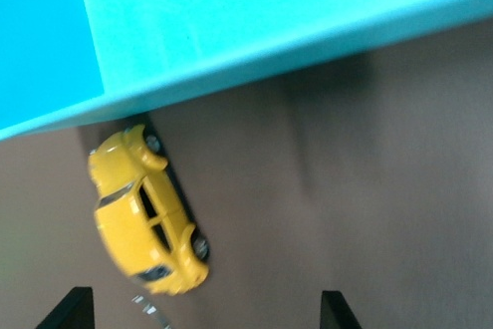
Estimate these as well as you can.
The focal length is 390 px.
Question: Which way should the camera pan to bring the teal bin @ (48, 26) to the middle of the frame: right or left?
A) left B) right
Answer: A)

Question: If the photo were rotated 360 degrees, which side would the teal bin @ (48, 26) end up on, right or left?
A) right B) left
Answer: B)

